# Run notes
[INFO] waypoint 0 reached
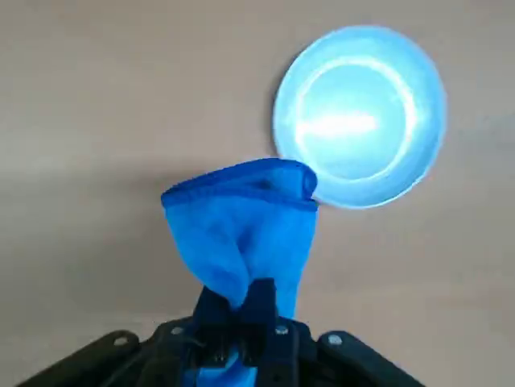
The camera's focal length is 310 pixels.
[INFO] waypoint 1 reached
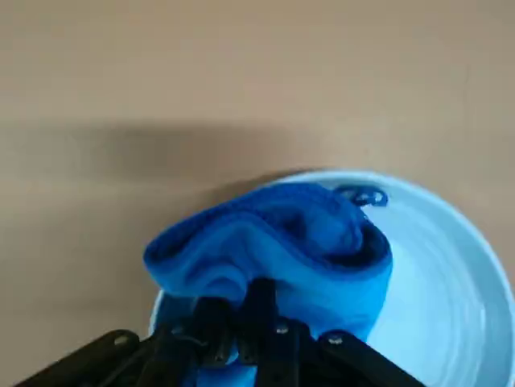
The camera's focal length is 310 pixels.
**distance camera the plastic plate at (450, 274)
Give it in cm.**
17.5

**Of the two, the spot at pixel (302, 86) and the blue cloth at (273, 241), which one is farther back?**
spot at pixel (302, 86)

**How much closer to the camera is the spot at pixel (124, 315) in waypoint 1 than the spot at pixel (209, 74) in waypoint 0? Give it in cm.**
15.6

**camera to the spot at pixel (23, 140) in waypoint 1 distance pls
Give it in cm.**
17.1

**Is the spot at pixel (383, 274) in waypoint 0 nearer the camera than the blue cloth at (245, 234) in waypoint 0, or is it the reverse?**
blue cloth at (245, 234) in waypoint 0

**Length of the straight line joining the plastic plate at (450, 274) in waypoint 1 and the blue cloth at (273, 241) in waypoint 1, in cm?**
11.2

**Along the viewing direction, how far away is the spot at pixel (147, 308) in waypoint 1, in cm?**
18.5

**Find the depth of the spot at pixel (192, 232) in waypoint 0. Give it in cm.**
13.6

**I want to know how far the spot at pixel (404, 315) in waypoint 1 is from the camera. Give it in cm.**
18.4

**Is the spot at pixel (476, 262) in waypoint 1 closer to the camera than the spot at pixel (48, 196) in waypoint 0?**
Yes

